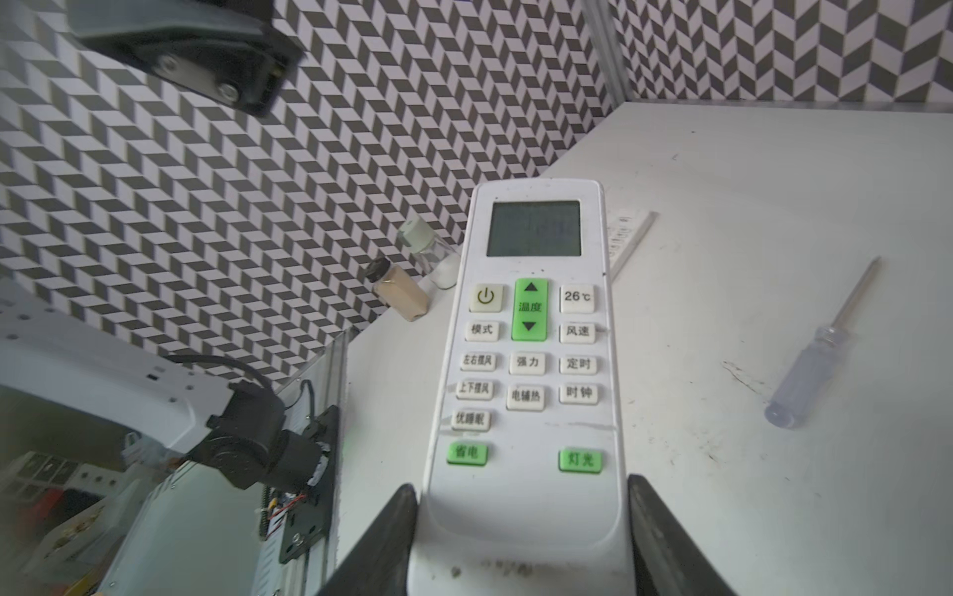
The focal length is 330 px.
In image coordinates where x increases rightward, what sign, negative or positive, does the horizontal displacement from the white remote control at [524, 505] to the metal shaft at [871, 267] have?
positive
If the screwdriver at [812, 371] were pushed sideways toward the image's nearest edge, would it go left or right?
right
Looking at a see-through print of this image from the printed side, is the screwdriver at [812, 371] to the left or right of the display at [534, 228]?
right
Would a depth camera at this viewpoint give the white remote control at [524, 505] a greater depth reading than the screwdriver at [812, 371]?
no
In Hebrew reading order, which of the white remote control at [524, 505] or the metal shaft at [871, 267] would be read last?
the white remote control
In a nearest-first ordering of the metal shaft at [871, 267] and the white remote control at [524, 505] by distance from the camera, would placing the white remote control at [524, 505] first be correct or wrong?
correct
